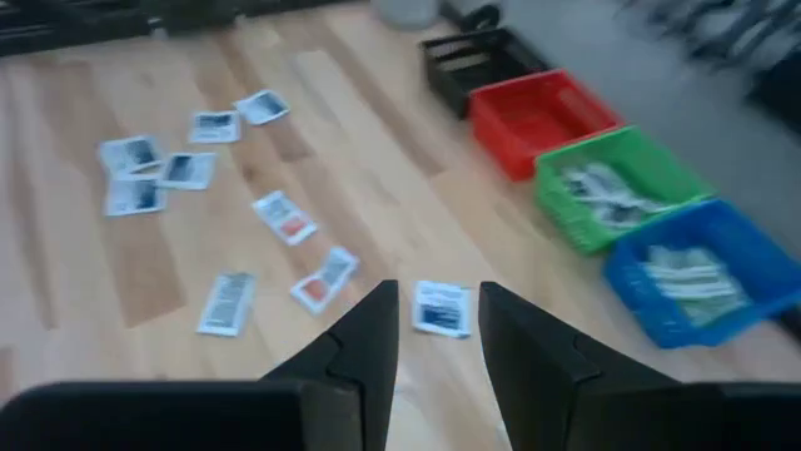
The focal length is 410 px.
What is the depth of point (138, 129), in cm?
44.3
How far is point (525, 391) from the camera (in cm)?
7.6
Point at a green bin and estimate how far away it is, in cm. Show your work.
Pixel: (641, 160)
Opposite edges: (548, 214), (670, 153)
Size in the image = √((670 - 548)² + (214 - 153)²) = 136 px
Actual size ≈ 15.6 cm
Distance from the camera = focal length × actual size / size in the image = 410 × 15.6 / 136 = 47.0 cm
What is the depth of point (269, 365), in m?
0.321
